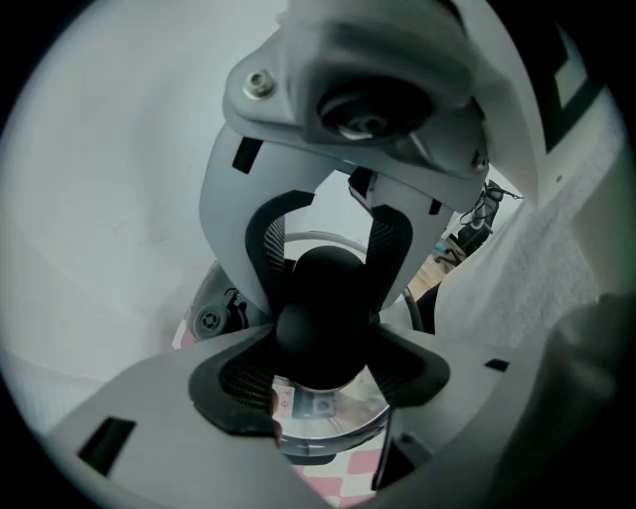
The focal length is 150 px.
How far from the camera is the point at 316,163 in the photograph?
5.3 cm

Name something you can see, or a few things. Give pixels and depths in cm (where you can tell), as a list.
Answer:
- small printed sticker (289, 404)
- small round valve (209, 321)
- shiny lid (333, 423)
- round black knob (323, 319): 8.2 cm

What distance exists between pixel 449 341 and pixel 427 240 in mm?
54

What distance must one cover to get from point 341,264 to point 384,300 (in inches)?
1.50

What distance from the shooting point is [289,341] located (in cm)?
7.5

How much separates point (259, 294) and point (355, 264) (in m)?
0.071

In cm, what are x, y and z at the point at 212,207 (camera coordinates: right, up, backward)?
(-5.2, 2.2, -6.1)

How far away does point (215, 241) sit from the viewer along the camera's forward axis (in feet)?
0.229

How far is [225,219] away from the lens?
0.065 metres

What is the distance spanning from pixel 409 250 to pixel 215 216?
10.7 cm

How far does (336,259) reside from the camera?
0.357 feet

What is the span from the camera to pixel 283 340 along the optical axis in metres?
0.076

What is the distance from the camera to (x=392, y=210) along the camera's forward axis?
0.218 feet

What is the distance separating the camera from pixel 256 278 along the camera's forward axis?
87 millimetres

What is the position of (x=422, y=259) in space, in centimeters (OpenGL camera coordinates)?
(6.5, -0.5, -8.5)
